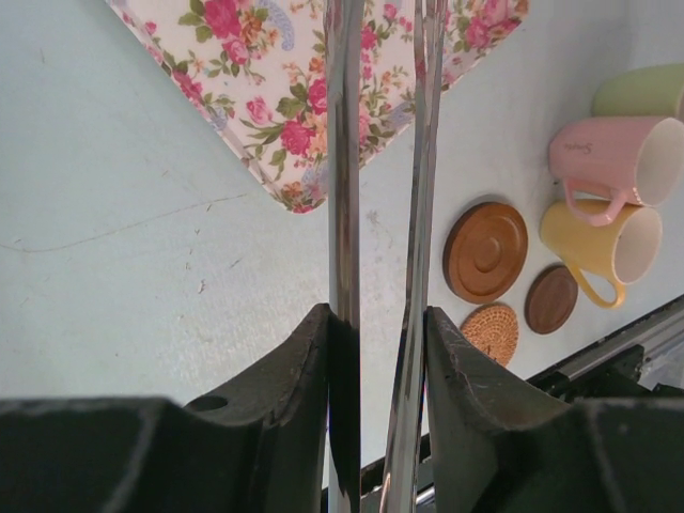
Looking at this photo, is the point at (176, 388) or the point at (480, 310) farther from where the picture was taken?
The point at (480, 310).
What's the distance from my viewpoint to the point at (15, 371)?
Roughly 324 millimetres.
checking depth order, the point at (663, 28) or the point at (8, 149) nearer the camera?
The point at (8, 149).
Taking depth into account, what's the distance between the point at (377, 331) and the point at (176, 388)?
Roughly 182 millimetres.
In this image, is the point at (607, 120) over 200 millimetres away from the camera?
Yes.
